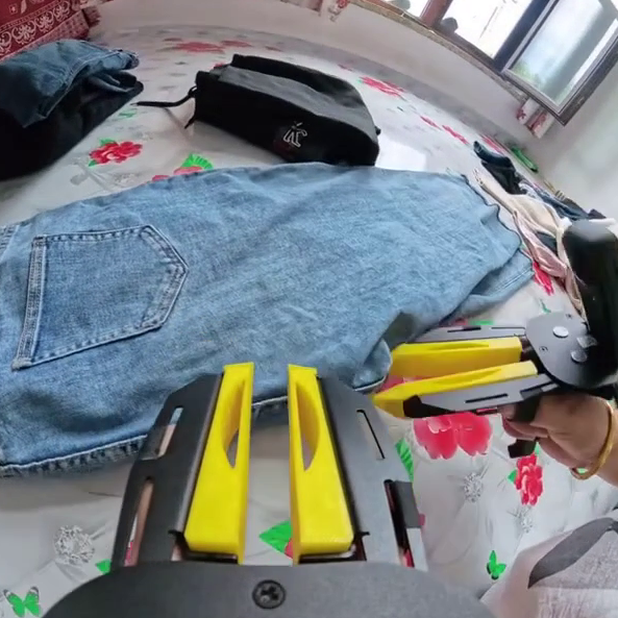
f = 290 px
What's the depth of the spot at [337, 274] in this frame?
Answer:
Close to 34.8 cm.
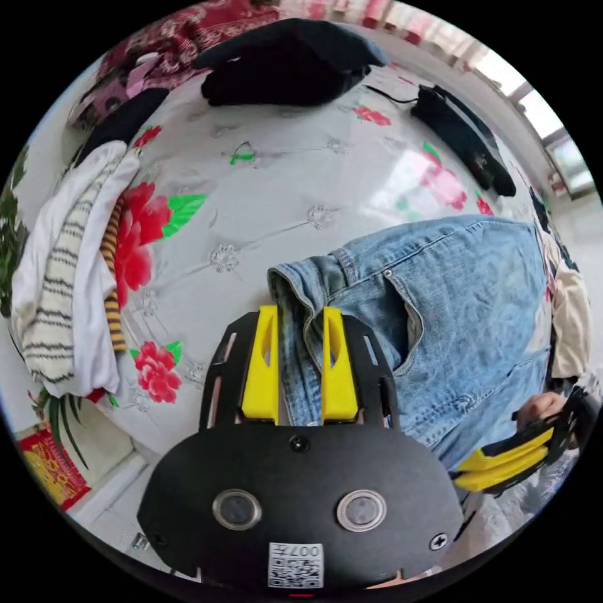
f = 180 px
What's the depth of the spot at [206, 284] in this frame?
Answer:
Close to 18.5 cm.
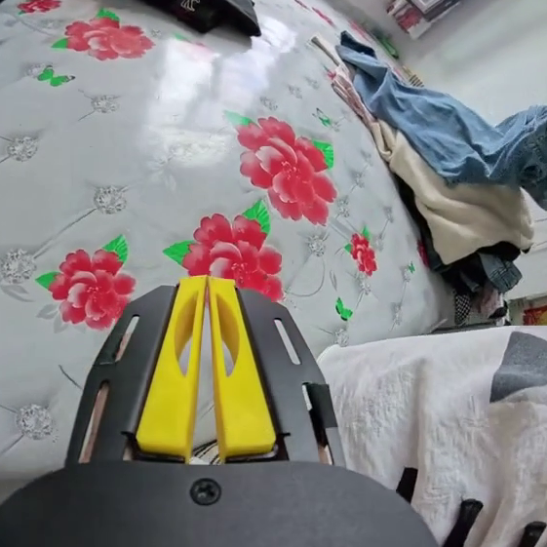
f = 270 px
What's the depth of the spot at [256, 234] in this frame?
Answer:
Close to 36.5 cm.
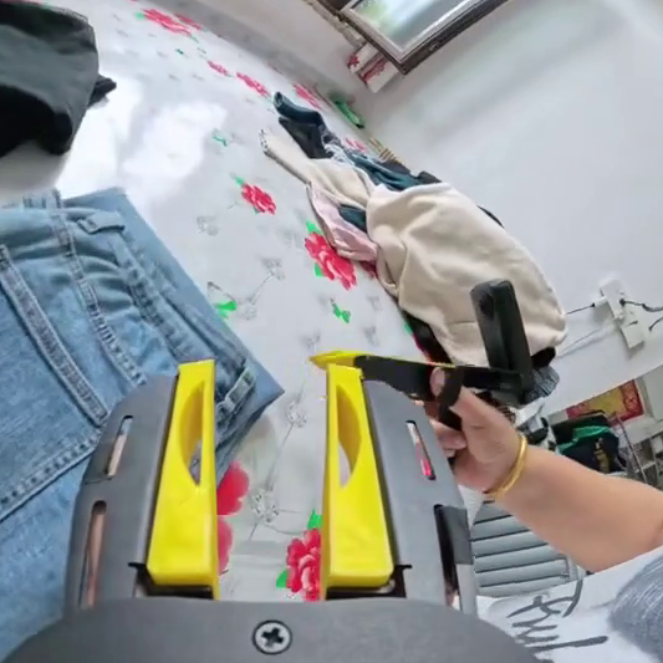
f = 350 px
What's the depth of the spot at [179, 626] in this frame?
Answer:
Close to 3.9 cm.
